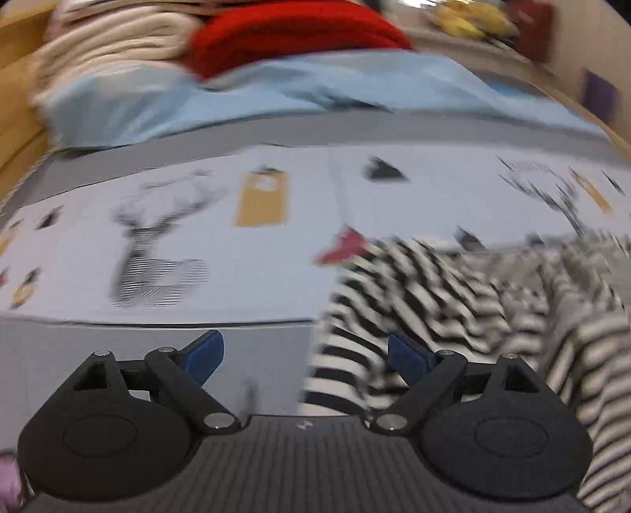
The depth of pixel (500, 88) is 0.770 meters.
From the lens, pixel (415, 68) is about 0.570 meters away.
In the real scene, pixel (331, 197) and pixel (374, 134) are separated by 0.224 meters, point to point.
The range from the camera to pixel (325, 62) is 0.578 meters.
